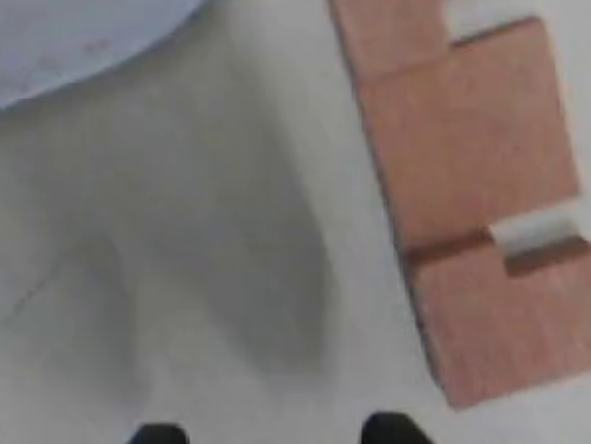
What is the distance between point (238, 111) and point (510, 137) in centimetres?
3.6

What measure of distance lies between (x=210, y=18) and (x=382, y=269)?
0.137 ft

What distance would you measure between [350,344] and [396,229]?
0.061 ft

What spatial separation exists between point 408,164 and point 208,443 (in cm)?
5.0

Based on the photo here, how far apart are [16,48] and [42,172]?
1.8 cm

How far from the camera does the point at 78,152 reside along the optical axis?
12.4 cm

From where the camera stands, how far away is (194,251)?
0.430ft

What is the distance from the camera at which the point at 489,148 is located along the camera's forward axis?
0.130 m

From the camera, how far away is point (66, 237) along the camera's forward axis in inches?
5.04

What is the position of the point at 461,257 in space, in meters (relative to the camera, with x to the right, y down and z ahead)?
(0.022, 0.005, 0.132)

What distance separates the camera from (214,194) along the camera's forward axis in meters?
0.129

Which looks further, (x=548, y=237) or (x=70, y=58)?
(x=548, y=237)

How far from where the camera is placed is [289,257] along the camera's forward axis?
133 mm

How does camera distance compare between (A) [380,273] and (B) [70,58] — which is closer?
(B) [70,58]

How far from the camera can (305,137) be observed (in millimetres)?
128

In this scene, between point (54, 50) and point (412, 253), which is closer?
point (54, 50)

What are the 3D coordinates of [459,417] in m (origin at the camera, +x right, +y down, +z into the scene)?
(0.024, 0.029, 0.146)

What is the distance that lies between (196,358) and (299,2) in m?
0.051

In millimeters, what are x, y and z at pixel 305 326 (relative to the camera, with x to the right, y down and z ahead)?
(1, 15, 137)

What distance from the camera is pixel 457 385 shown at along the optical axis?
0.138 metres

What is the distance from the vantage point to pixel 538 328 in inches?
5.37
